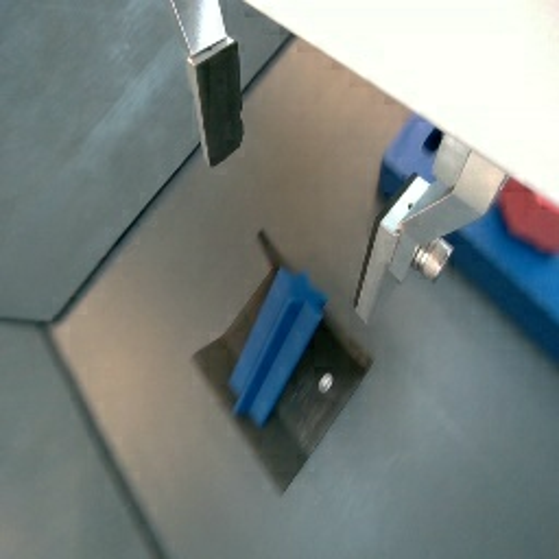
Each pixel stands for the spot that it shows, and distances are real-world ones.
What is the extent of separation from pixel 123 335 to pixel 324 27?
355 millimetres

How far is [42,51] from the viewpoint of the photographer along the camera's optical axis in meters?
0.336

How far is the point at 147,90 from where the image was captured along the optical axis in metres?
0.373

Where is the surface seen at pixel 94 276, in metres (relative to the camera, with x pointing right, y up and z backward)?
(-0.208, 0.003, -0.395)

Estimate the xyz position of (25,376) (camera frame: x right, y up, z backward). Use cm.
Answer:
(-25.8, -7.6, -35.1)

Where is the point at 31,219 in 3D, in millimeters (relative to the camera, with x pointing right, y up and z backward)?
(-258, 48, -361)

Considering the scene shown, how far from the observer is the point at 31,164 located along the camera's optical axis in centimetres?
35.2

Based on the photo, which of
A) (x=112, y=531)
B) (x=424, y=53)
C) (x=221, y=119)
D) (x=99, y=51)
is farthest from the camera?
(x=99, y=51)

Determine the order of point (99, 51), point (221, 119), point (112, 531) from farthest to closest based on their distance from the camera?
point (99, 51), point (112, 531), point (221, 119)

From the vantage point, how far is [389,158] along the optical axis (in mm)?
306

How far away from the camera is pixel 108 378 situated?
0.363m

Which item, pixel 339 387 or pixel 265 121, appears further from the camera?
pixel 265 121

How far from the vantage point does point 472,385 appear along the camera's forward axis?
0.980 ft

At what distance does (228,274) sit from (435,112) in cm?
31.0

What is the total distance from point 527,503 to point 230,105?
320 mm

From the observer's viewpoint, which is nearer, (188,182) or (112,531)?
(112,531)

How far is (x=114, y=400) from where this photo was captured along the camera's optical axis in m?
0.357

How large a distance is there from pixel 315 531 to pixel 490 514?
0.143m

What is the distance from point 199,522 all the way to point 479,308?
299 millimetres

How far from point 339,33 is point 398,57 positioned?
15 mm

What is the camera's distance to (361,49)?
0.234ft

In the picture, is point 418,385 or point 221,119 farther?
point 418,385

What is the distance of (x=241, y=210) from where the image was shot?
0.379 metres
